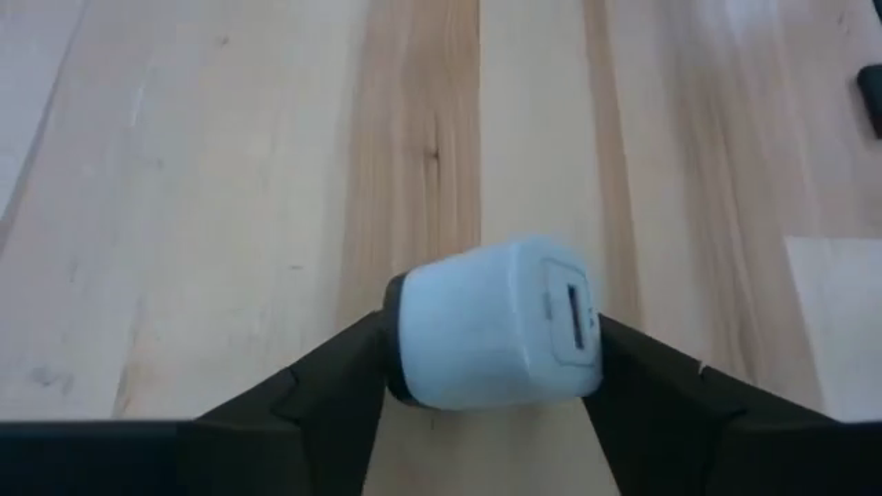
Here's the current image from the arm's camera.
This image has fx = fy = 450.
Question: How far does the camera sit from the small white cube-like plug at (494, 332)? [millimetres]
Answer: 78 millimetres

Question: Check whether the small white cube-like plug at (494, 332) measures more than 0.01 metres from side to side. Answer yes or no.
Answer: yes

